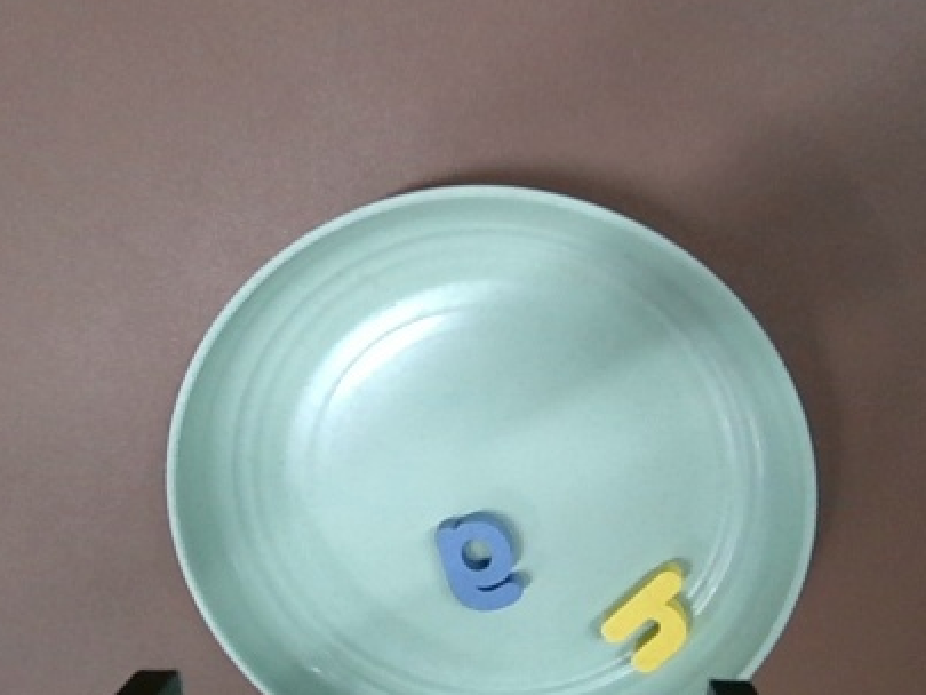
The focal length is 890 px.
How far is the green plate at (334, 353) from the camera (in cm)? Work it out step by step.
Actual size ≈ 19.7 cm
Edge pixels: (168, 488), (815, 488)
Apparent size = 815 - 168 = 647 px
Distance from the camera = focal length × actual size / apparent size = 890 × 19.7 / 647 = 27.1 cm
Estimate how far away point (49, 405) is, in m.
0.299
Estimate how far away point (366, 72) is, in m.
0.263
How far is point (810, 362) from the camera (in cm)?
28.0
